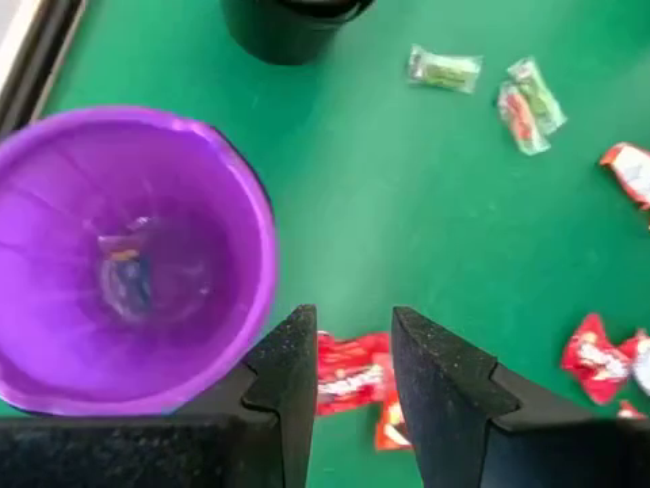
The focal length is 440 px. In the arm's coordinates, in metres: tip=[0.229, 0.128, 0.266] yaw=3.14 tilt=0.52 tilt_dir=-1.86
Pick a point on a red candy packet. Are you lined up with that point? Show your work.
Red candy packet: at (593, 361)
Spot straight below the gripper: (279, 318)
Gap right in the picture ≈ 0.292 m
Gap up in the picture ≈ -0.042 m
Picture right, in the arm's axes = (cos(yaw), sin(yaw)) = (cos(3.14), sin(3.14)) = (-1.000, 0.002)
Picture up, in the arm's axes = (-sin(yaw), cos(yaw)) = (-0.002, -1.000)
Move = gap right × picture right + gap up × picture up = 0.292 × (-1.000, 0.002) + (-0.042) × (-0.002, -1.000) = (-0.292, 0.043) m
Goal = tip + move = (0.229, 0.128) + (-0.292, 0.043) = (-0.063, 0.171) m
Distance to move = √((-0.292)² + 0.043²) = 0.295 m
Lined up (within 0.02 m)? 0.295 ≥ 0.02, so no
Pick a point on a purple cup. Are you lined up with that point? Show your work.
Purple cup: at (106, 168)
Spot straight below the gripper: (279, 318)
Gap right in the picture ≈ -0.120 m
Gap up in the picture ≈ 0.097 m
Picture right, in the arm's axes = (cos(yaw), sin(yaw)) = (cos(3.14), sin(3.14)) = (-1.000, 0.002)
Picture up, in the arm's axes = (-sin(yaw), cos(yaw)) = (-0.002, -1.000)
Move = gap right × picture right + gap up × picture up = -0.120 × (-1.000, 0.002) + 0.097 × (-0.002, -1.000) = (0.120, -0.097) m
Goal = tip + move = (0.229, 0.128) + (0.120, -0.097) = (0.349, 0.031) m
Distance to move = √(0.120² + (-0.097)²) = 0.154 m
Lined up (within 0.02 m)? 0.154 ≥ 0.02, so no
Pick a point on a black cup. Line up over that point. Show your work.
Black cup: at (283, 31)
Spot straight below the gripper: (279, 318)
Gap right in the picture ≈ -0.004 m
Gap up in the picture ≈ 0.218 m
Picture right, in the arm's axes = (cos(yaw), sin(yaw)) = (cos(3.14), sin(3.14)) = (-1.000, 0.002)
Picture up, in the arm's axes = (-sin(yaw), cos(yaw)) = (-0.002, -1.000)
Move = gap right × picture right + gap up × picture up = -0.004 × (-1.000, 0.002) + 0.218 × (-0.002, -1.000) = (0.004, -0.218) m
Goal = tip + move = (0.229, 0.128) + (0.004, -0.218) = (0.233, -0.090) m
Distance to move = √(0.004² + (-0.218)²) = 0.218 m
Lined up to begin with (within 0.02 m)? 0.218 ≥ 0.02, so no
